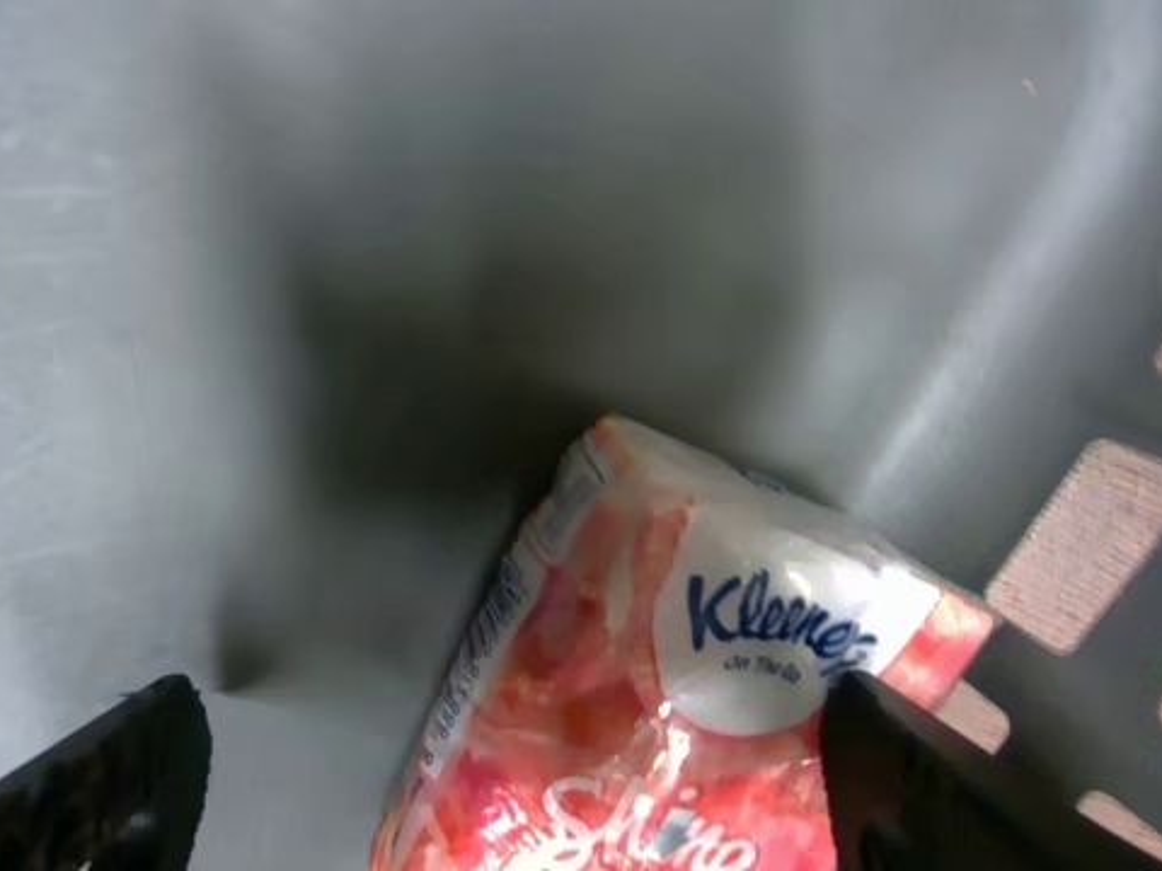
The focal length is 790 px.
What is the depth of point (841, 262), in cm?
10.3
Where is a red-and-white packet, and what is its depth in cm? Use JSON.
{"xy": [698, 593], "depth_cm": 8.5}
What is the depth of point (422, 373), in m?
0.10
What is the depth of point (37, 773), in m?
0.07
